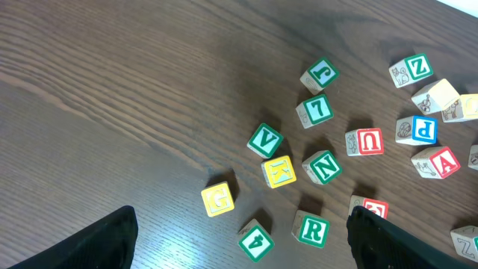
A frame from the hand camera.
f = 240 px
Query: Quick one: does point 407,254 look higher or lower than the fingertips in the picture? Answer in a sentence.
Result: In the picture, point 407,254 appears lower than the fingertips.
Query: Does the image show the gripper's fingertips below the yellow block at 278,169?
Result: Yes.
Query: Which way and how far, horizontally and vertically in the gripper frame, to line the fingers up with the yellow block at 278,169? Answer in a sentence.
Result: The gripper should go 42 mm to the right and 82 mm down.
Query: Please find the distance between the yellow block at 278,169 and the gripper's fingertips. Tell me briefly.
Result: 182 mm.
